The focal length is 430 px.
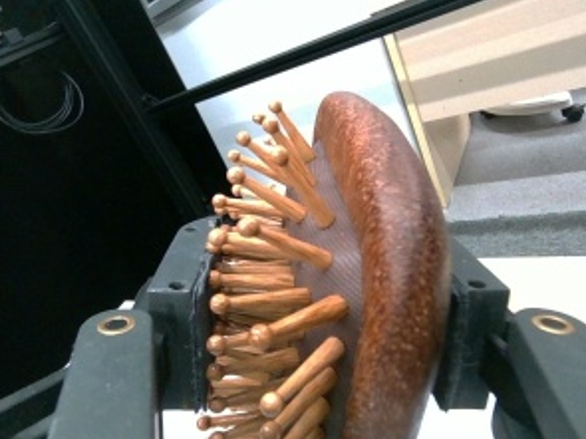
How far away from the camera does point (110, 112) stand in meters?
1.395

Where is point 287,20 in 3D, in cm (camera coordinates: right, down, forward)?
(-1.9, -57.6, 125.5)

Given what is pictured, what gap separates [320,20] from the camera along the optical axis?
3.981 feet

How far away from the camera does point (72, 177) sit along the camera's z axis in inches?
51.62

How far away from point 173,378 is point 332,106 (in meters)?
0.072

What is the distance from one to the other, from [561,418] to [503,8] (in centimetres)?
122.9

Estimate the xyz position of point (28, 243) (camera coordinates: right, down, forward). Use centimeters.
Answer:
(-77.0, 6.9, 120.9)

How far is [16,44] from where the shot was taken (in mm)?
1146

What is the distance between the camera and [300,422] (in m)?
0.082

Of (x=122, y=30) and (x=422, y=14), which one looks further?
(x=122, y=30)

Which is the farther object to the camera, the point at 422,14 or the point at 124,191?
the point at 124,191

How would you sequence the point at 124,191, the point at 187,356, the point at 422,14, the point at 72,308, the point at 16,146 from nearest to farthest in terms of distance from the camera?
the point at 187,356
the point at 422,14
the point at 16,146
the point at 72,308
the point at 124,191

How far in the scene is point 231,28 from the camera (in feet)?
4.414

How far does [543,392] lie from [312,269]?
0.149 ft

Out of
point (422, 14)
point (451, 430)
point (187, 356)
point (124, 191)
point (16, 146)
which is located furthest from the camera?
point (124, 191)

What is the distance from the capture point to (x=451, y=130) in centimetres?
158.2

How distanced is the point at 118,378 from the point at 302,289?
4.2 centimetres

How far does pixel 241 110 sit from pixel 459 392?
1533mm

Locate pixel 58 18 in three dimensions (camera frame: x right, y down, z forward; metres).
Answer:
(-0.686, -0.588, 1.224)

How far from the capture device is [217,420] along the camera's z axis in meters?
0.091

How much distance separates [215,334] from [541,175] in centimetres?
154.9

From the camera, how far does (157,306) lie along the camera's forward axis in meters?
0.079

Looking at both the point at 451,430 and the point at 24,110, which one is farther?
the point at 24,110
